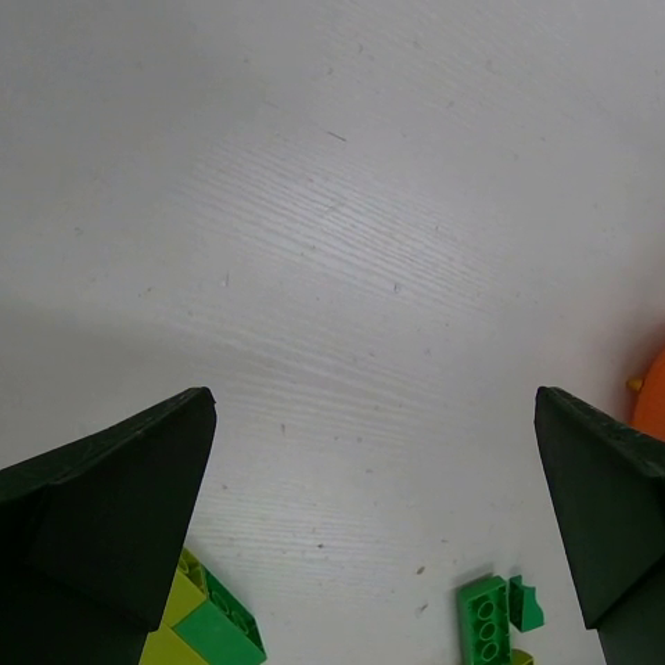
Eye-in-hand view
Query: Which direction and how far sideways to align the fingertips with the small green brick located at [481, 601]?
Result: 6.3 cm to the right
